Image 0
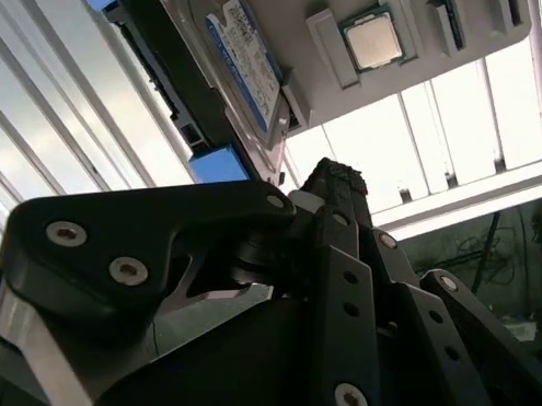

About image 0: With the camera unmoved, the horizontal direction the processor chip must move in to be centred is left.
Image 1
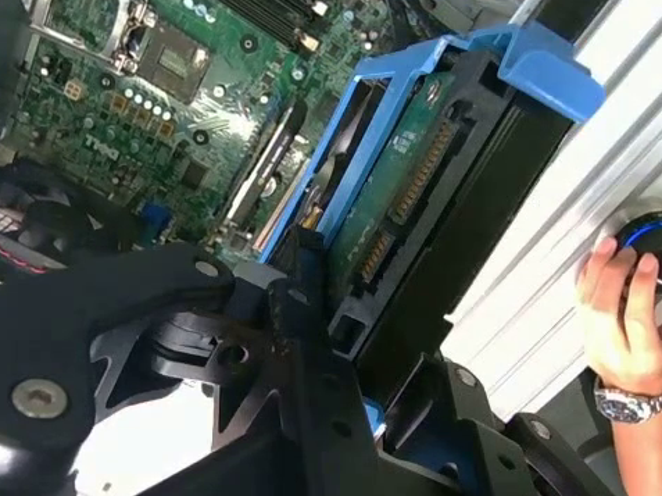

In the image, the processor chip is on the left.
